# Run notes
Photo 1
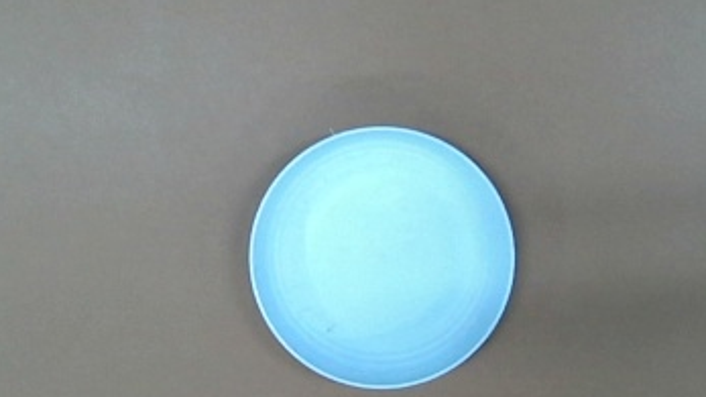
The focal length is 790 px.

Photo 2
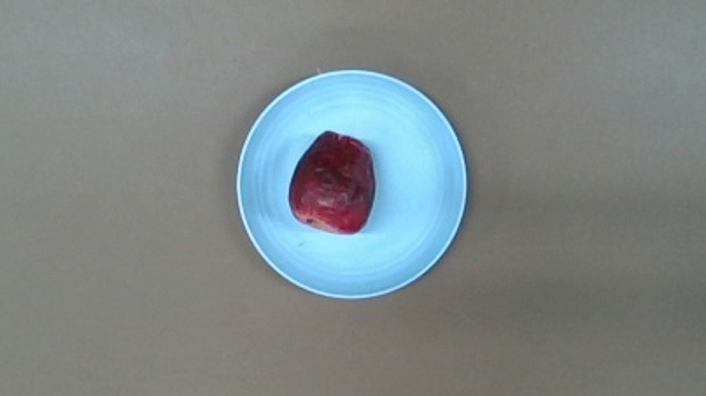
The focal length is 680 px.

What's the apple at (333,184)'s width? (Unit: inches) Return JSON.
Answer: {"result_in": 2.6}
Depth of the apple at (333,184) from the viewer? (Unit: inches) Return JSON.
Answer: {"result_in": 20.6}
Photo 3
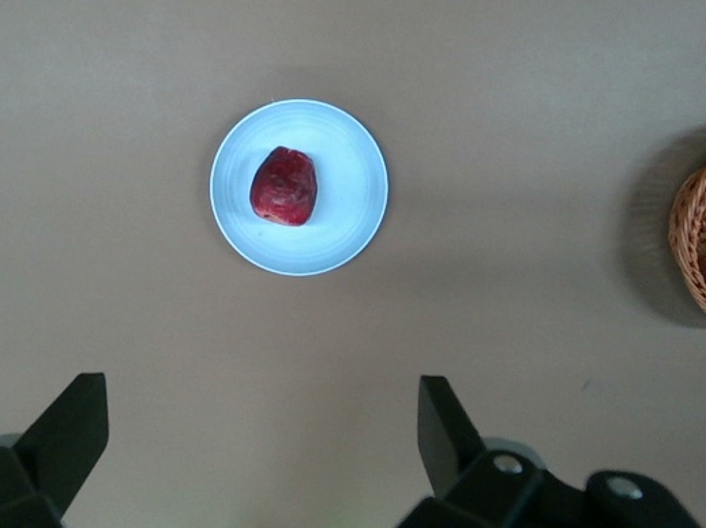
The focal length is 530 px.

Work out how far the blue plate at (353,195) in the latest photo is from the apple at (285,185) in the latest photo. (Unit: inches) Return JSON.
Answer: {"result_in": 4.4}
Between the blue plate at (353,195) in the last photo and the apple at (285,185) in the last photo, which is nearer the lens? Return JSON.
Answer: {"result": "apple"}
